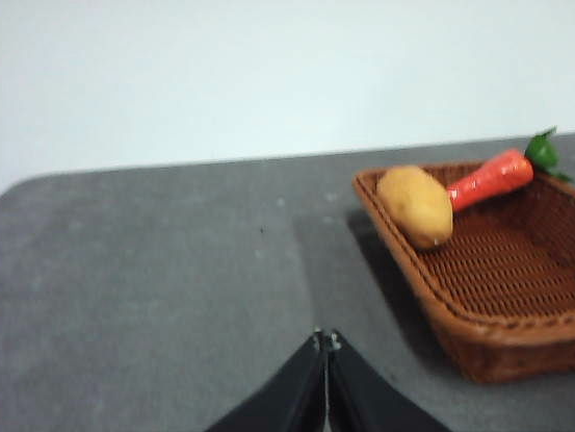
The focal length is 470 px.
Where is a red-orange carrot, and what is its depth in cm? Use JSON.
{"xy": [506, 172], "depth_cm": 46.7}
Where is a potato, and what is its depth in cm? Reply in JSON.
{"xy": [416, 200], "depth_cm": 41.2}
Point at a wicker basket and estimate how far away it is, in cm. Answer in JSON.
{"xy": [537, 286], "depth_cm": 38.5}
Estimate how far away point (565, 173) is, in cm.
66.5
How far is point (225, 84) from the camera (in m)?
0.69
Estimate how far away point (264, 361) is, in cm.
33.1
